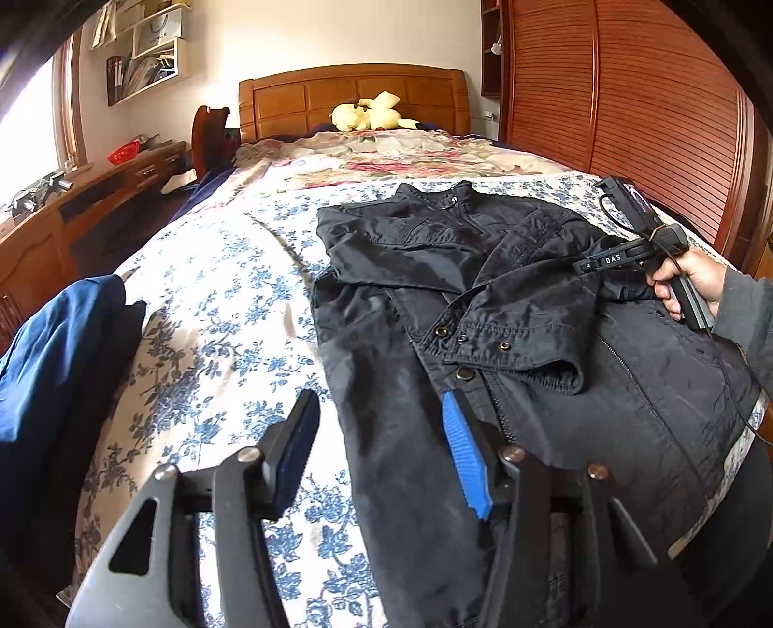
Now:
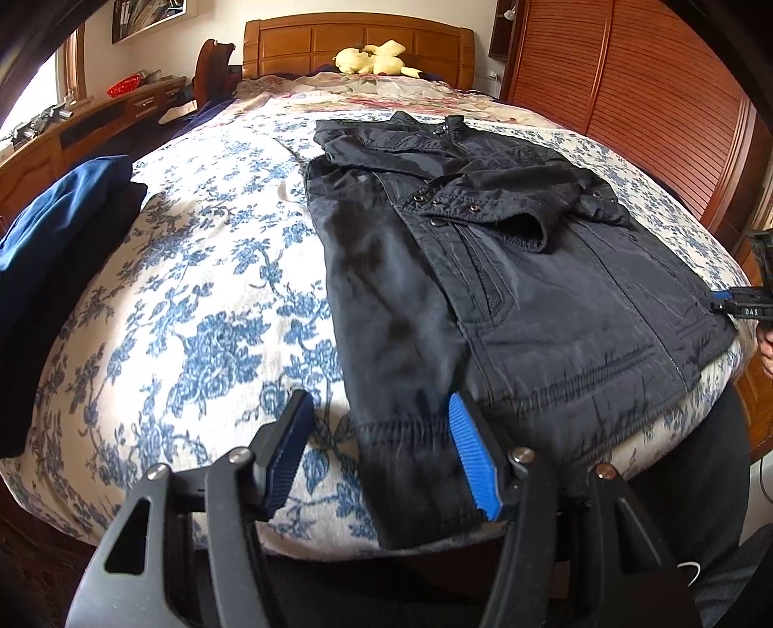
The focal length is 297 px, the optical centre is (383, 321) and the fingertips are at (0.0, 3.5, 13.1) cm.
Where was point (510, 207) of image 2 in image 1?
[544, 347]
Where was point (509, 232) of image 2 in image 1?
[542, 371]
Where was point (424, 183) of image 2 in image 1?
[444, 302]
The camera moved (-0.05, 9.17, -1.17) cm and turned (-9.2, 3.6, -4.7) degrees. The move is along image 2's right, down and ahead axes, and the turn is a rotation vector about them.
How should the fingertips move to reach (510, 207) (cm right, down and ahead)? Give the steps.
Same point in image 1: (544, 347)
Lens distortion: too large to triangulate
Estimated depth ≈ 21.8 cm
Right of the camera ≈ 10.6 cm
Down from the camera ≈ -9.4 cm
Offset = (right, down, depth) - fingertips = (10.6, -9.4, 21.8) - (0.0, 3.5, 13.1) = (10.6, -12.9, 8.7) cm
Between the fingers? no
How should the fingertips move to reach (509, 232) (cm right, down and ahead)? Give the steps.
Same point in image 1: (542, 371)
Lens distortion: too large to triangulate
Estimated depth ≈ 23.2 cm
Right of the camera ≈ 10.9 cm
Down from the camera ≈ -7.7 cm
Offset = (right, down, depth) - fingertips = (10.9, -7.7, 23.2) - (0.0, 3.5, 13.1) = (10.9, -11.2, 10.1) cm
Between the fingers? no
